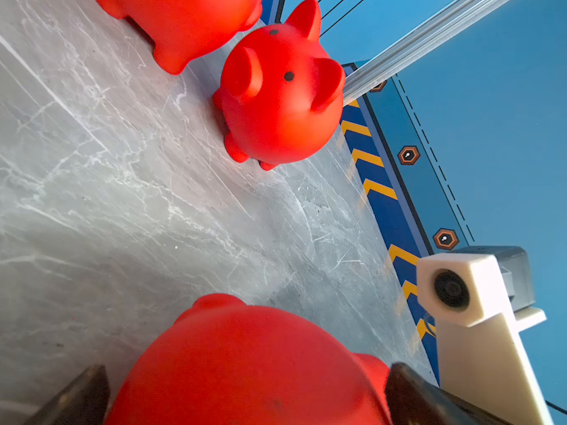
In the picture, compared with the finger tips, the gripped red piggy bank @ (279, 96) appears higher.
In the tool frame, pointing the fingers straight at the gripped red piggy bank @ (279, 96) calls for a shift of 22 mm to the right and 70 mm up.
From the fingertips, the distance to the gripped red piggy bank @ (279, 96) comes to 175 mm.
